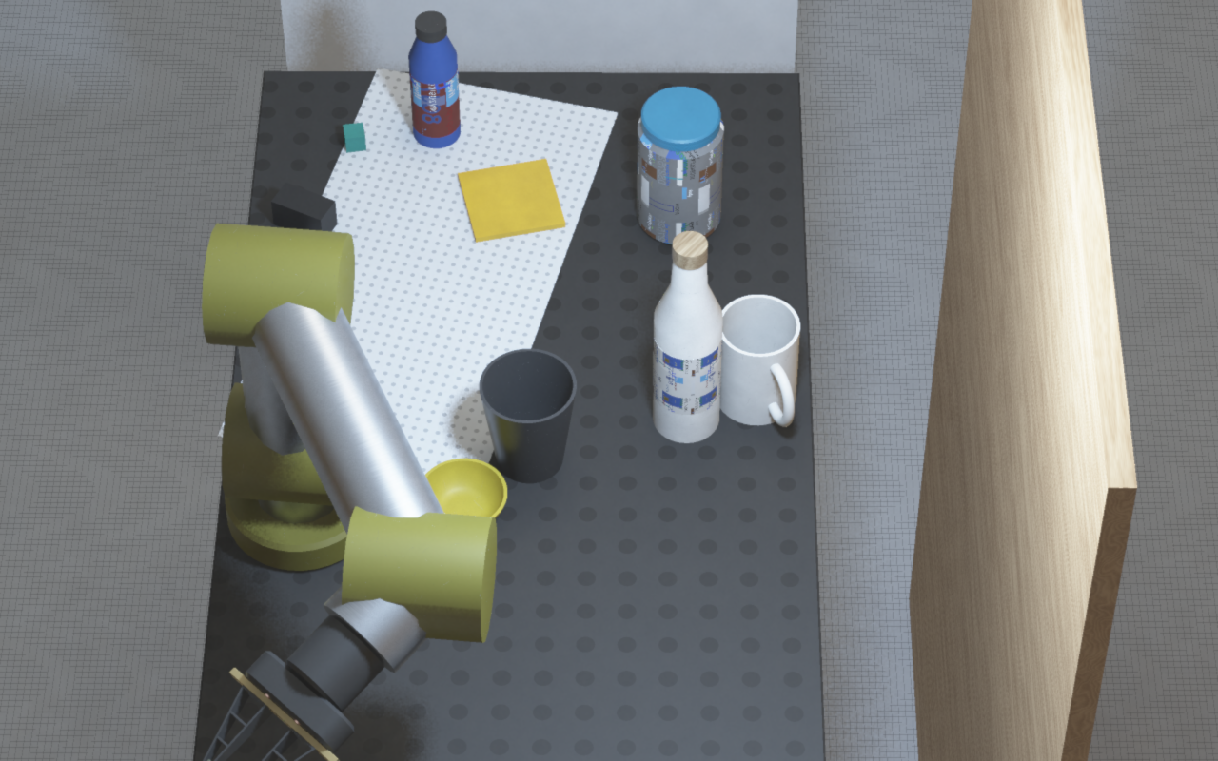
Question: Please tell me the depth of the block at [303, 209] as seen from the camera. Use a full sentence.
Answer: The picture puts the block at [303, 209] at a depth of 10.7 ft.

Question: Work out how far the cup at [528, 412] is from the camera's viewpoint. Use a full sentence.
Answer: Along the camera's viewing axis, the cup at [528, 412] is 10.2 ft out.

Question: How far does the camera sit from point [478, 202]? Use a full sentence.
Answer: Relative to the camera, point [478, 202] sits at a depth of 10.8 ft.

Question: How far away does the jar at [679, 164] sit from the point where this was shot? Use a full sentence.
Answer: Along the camera's viewing axis, the jar at [679, 164] is 10.4 ft out.

Question: Which would the camera see as farther away: point [159, 621] or point [427, 134]? Use a full sentence.
Answer: Comparing how far point [159, 621] and point [427, 134] are from the camera, the farther is point [159, 621].

Question: how far away is point [564, 398] from the camera in this shot
Use a full sentence.
Answer: The picture puts point [564, 398] at a depth of 10.1 ft.

